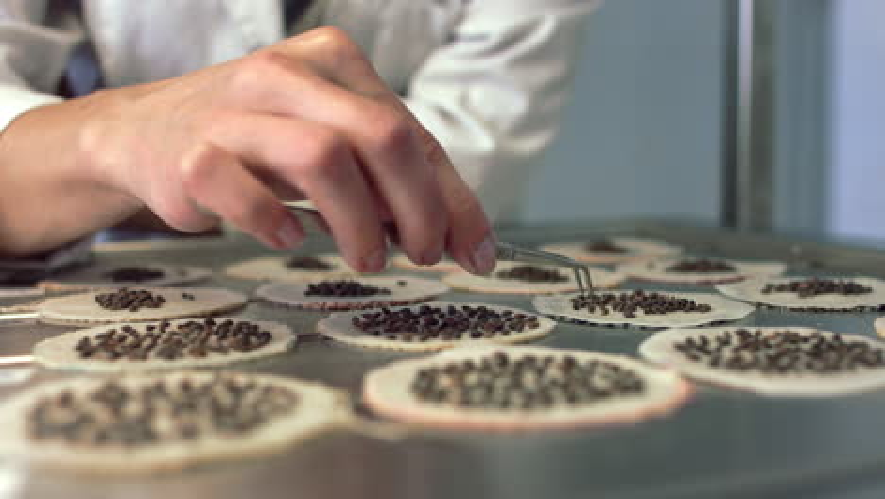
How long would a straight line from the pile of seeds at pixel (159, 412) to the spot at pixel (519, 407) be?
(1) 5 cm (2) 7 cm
2
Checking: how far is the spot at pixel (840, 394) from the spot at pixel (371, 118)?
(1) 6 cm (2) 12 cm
2
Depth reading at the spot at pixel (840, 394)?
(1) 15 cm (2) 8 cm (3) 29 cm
3
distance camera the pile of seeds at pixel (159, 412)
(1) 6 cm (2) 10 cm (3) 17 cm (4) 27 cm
4
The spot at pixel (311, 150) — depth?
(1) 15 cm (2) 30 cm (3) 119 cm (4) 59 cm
2
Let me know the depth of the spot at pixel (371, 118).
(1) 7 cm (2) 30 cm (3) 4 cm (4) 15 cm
2
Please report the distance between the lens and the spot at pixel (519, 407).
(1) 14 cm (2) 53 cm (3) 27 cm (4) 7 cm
3
